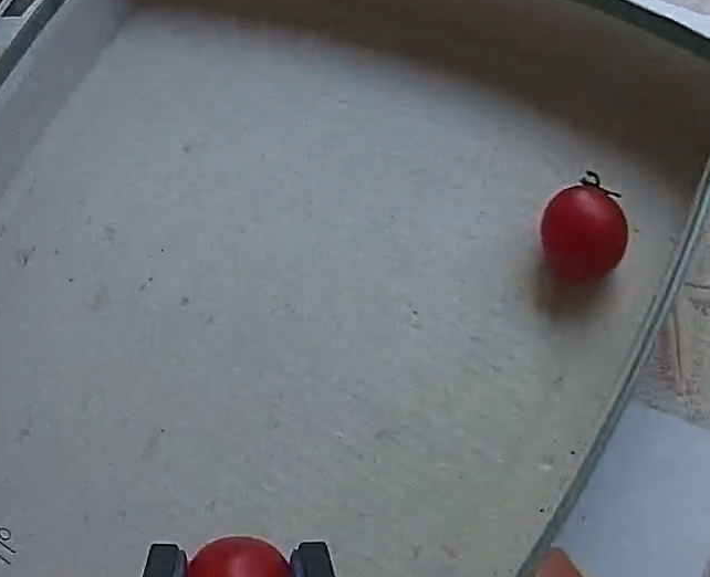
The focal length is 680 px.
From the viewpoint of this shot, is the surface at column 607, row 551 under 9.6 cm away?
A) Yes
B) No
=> B
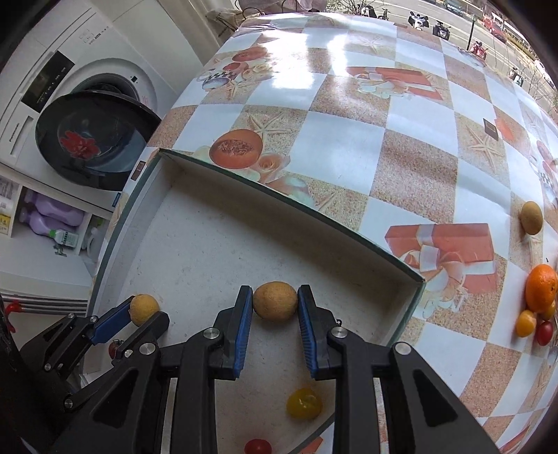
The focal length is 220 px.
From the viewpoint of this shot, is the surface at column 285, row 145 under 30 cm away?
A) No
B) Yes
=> B
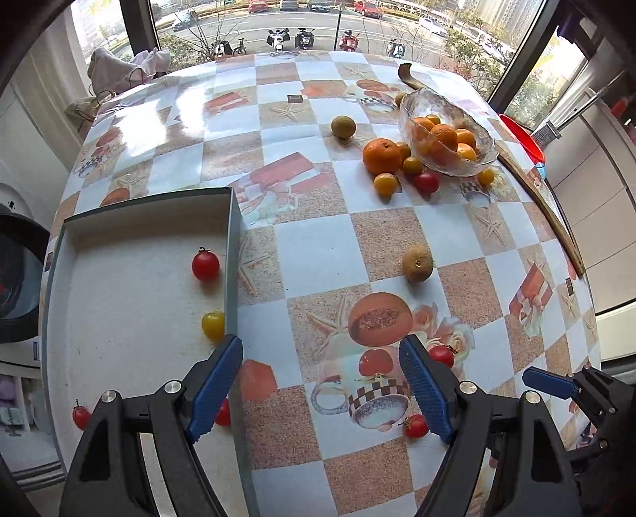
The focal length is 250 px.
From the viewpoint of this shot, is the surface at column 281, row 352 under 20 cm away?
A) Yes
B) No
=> A
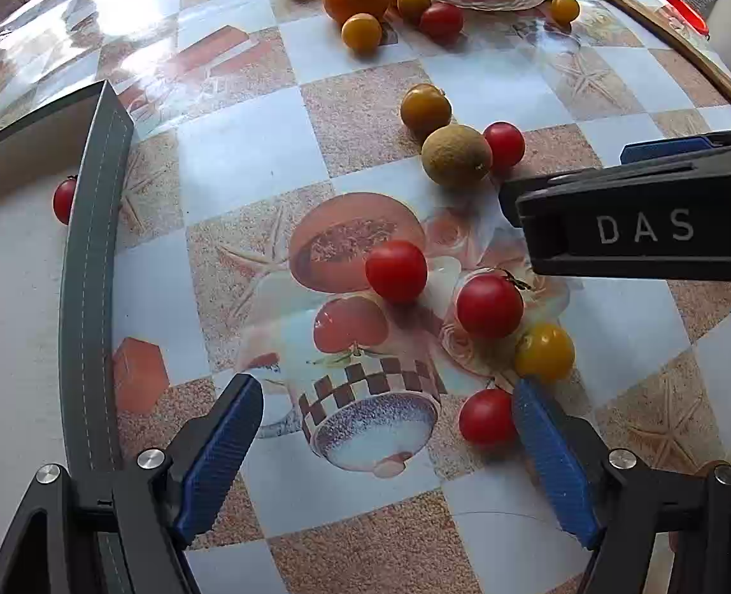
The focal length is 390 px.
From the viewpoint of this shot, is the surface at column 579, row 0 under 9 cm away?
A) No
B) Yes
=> A
